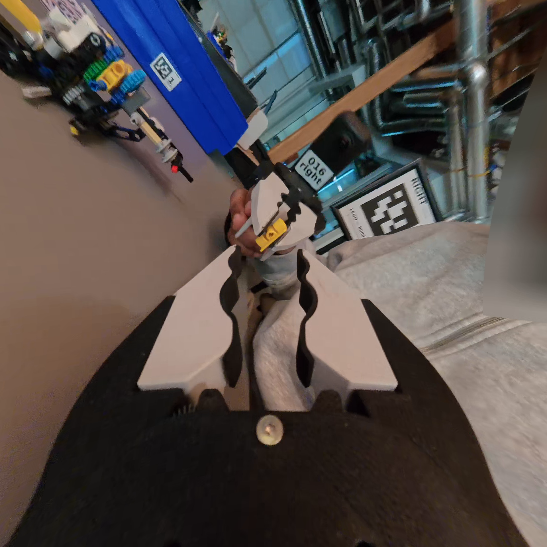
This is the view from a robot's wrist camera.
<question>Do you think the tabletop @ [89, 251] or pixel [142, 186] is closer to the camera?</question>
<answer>The tabletop @ [89, 251].</answer>
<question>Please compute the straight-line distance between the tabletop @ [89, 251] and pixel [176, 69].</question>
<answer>The distance is about 42.0 centimetres.</answer>
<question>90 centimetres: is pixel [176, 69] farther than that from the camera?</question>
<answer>no</answer>
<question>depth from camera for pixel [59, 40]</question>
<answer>Looks like 14.2 centimetres.</answer>
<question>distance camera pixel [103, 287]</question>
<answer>Looks like 12.5 centimetres.</answer>
